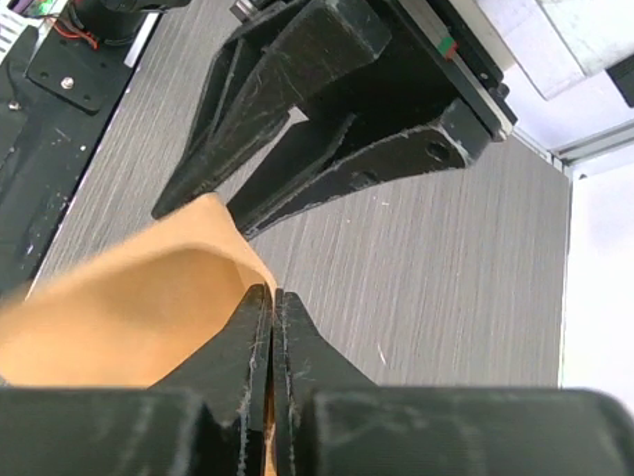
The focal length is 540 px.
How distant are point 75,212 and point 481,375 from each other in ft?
1.75

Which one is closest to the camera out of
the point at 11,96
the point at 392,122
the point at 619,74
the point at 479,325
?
the point at 619,74

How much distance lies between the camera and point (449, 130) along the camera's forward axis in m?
0.16

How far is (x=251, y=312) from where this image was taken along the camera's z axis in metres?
0.12

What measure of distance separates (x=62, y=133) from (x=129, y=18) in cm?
12.1

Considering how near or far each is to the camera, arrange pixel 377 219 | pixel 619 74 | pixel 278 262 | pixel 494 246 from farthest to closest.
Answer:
1. pixel 494 246
2. pixel 377 219
3. pixel 278 262
4. pixel 619 74

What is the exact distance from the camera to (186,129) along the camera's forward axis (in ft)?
1.80

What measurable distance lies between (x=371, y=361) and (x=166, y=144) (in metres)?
0.33

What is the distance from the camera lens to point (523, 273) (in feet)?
2.68

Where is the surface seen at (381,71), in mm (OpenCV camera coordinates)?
(20, -53, 174)

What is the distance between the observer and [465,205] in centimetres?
77.5

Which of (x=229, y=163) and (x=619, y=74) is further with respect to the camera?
(x=229, y=163)

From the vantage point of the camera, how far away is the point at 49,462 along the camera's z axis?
0.03 m

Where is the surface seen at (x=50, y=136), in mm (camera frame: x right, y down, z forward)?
(-238, -91, 467)

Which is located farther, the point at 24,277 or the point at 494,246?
the point at 494,246

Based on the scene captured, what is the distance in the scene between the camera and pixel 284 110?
0.589 ft

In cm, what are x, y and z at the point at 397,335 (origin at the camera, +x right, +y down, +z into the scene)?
(9.5, 11.5, 64.9)

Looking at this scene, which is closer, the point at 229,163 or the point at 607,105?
the point at 229,163

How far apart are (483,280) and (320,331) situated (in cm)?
28.8

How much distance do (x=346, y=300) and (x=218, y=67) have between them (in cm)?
43.0

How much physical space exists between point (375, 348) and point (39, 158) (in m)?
0.40

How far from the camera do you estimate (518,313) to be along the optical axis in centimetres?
78.9

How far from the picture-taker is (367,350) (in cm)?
61.8
